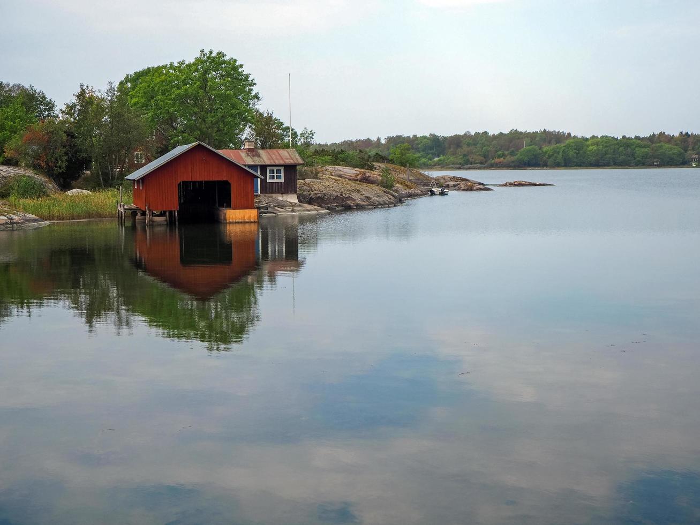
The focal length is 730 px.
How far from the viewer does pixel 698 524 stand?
833 centimetres

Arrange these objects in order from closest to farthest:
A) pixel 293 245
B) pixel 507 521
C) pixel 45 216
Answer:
pixel 507 521, pixel 293 245, pixel 45 216

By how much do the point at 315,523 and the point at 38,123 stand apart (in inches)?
2586

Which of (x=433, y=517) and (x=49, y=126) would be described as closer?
(x=433, y=517)

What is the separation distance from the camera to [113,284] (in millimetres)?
24062

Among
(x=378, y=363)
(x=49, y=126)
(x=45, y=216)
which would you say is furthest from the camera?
(x=49, y=126)

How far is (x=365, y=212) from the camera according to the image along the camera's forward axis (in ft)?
207

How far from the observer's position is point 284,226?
48125mm

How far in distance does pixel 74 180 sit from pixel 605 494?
64290mm

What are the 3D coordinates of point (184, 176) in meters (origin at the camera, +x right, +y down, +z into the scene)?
(-11.00, -5.72, 48.72)

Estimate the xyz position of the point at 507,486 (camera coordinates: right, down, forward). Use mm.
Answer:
(1993, 2820, 9242)

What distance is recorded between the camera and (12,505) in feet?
29.3

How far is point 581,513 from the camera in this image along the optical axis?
8.61 m

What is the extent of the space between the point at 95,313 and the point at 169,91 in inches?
2355

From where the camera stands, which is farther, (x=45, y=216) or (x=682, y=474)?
(x=45, y=216)

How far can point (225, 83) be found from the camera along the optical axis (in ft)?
245

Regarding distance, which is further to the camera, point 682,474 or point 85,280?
point 85,280

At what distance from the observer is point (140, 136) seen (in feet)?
215

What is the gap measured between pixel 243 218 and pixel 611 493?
142 feet

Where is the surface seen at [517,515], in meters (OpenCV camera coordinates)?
(1.96, 2.95, 8.55)

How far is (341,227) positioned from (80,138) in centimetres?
2975

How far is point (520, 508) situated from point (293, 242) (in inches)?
1163

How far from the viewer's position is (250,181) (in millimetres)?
49906
